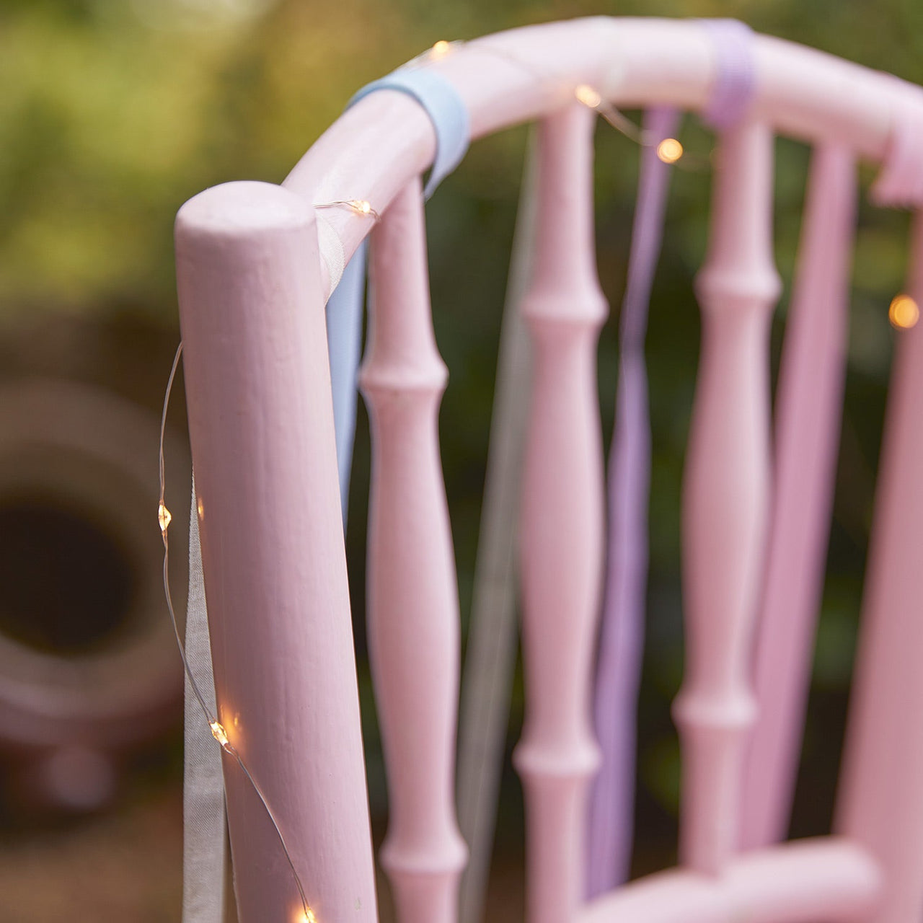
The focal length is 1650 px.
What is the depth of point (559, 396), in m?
0.486
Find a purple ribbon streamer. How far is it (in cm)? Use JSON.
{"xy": [638, 471], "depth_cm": 53.7}
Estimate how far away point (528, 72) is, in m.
0.439
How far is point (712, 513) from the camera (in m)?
0.525
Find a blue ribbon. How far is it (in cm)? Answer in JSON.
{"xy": [352, 274], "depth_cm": 39.8}
